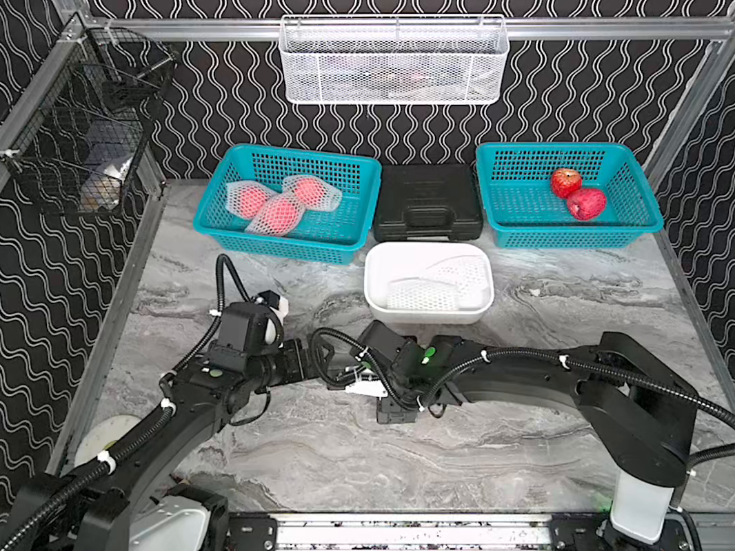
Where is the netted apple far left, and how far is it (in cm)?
(245, 196), 109.9 cm
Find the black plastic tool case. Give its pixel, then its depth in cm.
(416, 203), 111.4 cm
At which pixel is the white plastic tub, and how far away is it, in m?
(410, 282), 0.983 m
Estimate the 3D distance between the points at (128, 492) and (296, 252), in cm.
63.2
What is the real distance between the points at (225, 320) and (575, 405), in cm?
43.7
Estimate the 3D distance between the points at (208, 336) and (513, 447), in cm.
52.7
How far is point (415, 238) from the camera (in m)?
1.117
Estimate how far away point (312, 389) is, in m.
0.913
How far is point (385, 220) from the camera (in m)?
1.077
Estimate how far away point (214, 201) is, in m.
1.078
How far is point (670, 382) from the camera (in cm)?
50.5
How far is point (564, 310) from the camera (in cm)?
101.4
